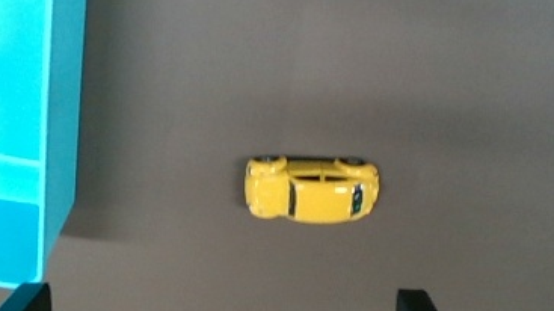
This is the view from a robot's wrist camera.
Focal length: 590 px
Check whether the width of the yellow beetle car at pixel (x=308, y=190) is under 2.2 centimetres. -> no
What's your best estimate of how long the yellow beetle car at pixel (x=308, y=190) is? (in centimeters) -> It's about 10.4 centimetres long.
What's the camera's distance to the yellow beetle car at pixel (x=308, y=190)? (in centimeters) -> 44.3 centimetres or so.
